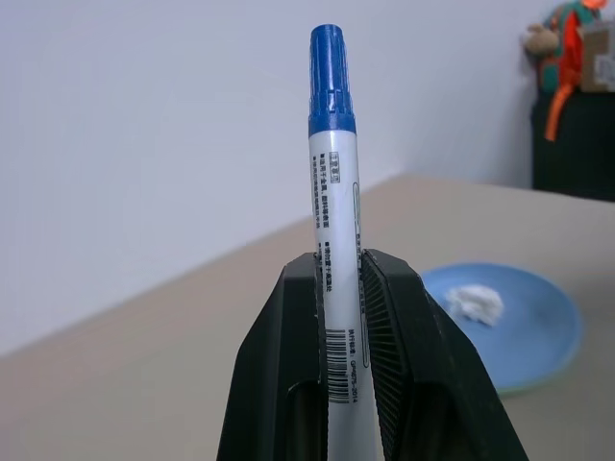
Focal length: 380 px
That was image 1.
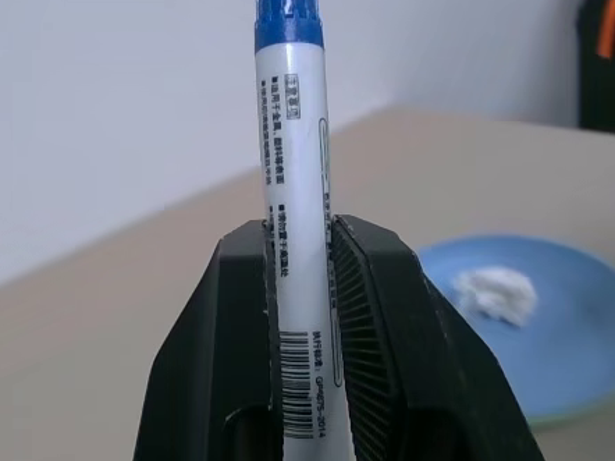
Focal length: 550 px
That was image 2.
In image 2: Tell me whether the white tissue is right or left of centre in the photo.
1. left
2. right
2
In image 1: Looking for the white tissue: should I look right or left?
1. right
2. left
1
